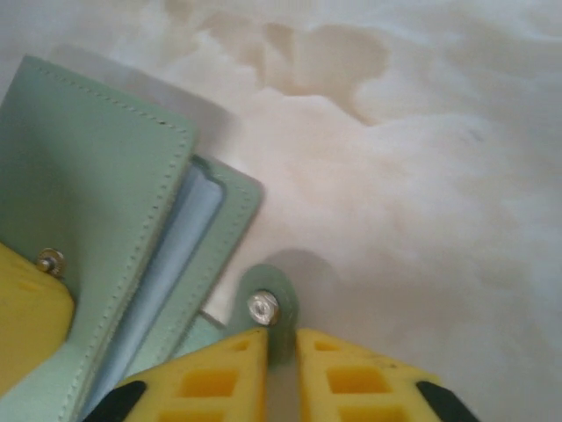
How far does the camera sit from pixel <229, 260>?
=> The camera is separated from pixel <229, 260> by 0.105 m.
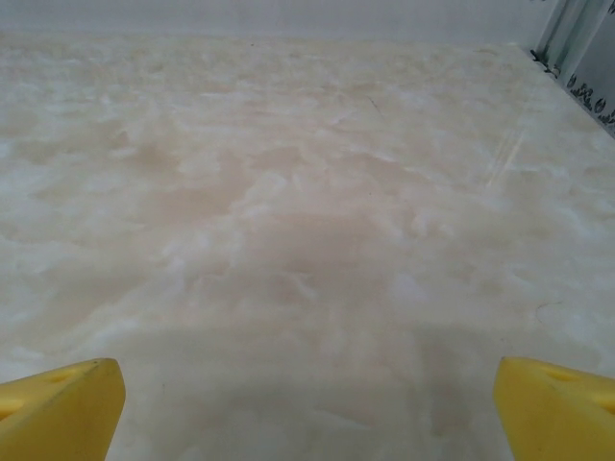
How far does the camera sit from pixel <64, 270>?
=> The camera is separated from pixel <64, 270> by 0.184 m.
